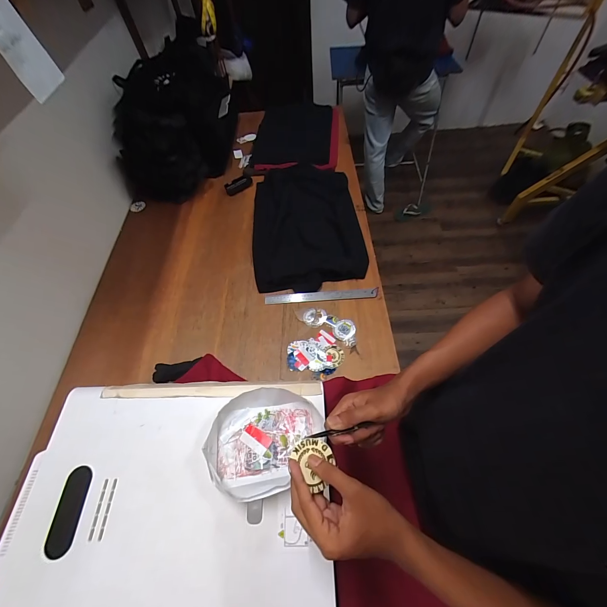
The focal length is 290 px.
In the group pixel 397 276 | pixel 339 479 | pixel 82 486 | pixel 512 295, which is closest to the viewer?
pixel 339 479

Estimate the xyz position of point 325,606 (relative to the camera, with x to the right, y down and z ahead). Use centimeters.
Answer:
(3.1, 42.0, 40.5)

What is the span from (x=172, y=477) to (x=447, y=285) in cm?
181.7

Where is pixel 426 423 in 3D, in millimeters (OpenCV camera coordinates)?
(198, 193, 469)

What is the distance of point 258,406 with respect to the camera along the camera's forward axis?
21.46 inches

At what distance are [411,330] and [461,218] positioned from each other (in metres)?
1.08

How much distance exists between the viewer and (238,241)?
999 mm

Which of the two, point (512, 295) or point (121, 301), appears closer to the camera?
point (512, 295)

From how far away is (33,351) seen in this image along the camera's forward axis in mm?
902

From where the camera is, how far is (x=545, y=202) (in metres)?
1.95

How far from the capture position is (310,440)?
0.38 m

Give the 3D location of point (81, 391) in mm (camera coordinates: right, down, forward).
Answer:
(-441, 175, 579)

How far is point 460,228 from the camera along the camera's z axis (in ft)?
6.96

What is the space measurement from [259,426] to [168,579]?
242mm

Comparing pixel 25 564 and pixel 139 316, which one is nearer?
pixel 25 564

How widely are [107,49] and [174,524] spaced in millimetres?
1434

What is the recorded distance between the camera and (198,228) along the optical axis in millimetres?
1021

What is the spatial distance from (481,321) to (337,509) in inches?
13.07

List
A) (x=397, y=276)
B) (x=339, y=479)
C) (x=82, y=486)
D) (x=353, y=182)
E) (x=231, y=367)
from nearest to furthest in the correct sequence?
(x=339, y=479)
(x=82, y=486)
(x=231, y=367)
(x=353, y=182)
(x=397, y=276)

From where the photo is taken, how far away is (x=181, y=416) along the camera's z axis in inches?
21.36

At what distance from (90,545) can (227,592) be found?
226 mm

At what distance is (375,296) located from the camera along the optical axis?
0.87 meters

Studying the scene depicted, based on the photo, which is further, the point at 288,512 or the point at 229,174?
the point at 229,174
